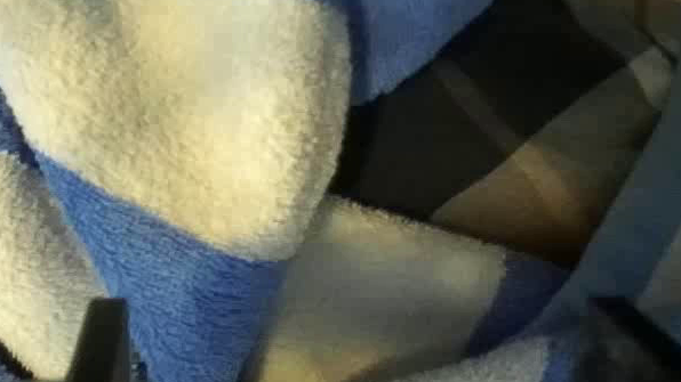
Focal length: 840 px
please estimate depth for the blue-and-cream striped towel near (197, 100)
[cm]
22.0 cm.
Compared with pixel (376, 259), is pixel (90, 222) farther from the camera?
No.
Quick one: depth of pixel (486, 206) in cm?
28.6 cm.
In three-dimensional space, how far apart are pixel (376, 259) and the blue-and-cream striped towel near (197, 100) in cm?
8.1 cm.
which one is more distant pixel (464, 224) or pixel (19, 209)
Pixel (464, 224).
